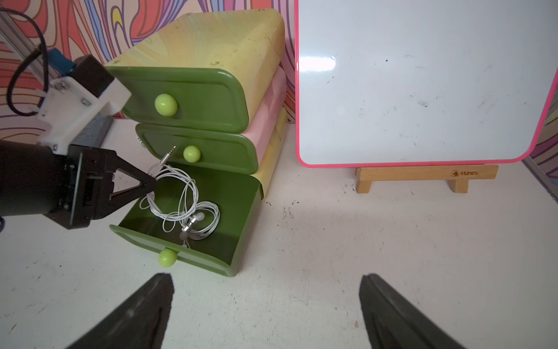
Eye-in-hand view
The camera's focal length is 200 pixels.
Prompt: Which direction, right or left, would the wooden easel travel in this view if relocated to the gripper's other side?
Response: Left

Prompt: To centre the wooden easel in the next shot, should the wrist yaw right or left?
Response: Right

